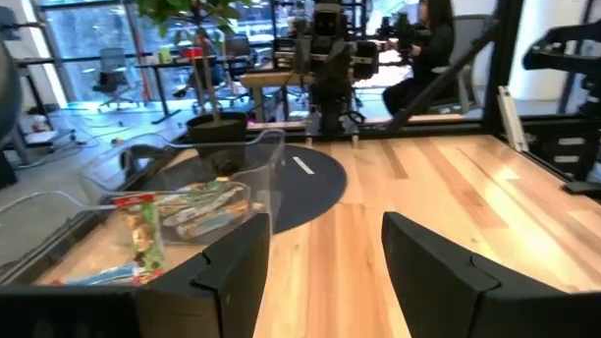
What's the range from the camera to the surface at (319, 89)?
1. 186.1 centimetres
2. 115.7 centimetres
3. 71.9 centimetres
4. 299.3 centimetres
3.
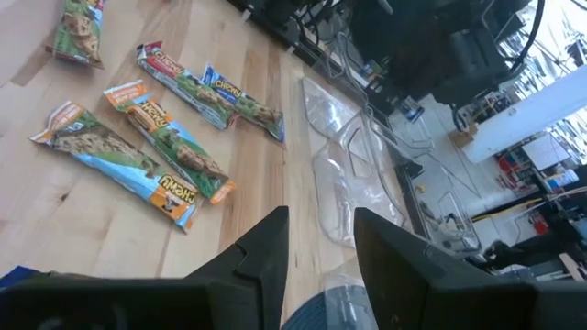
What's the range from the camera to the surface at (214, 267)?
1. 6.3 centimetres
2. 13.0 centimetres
1.
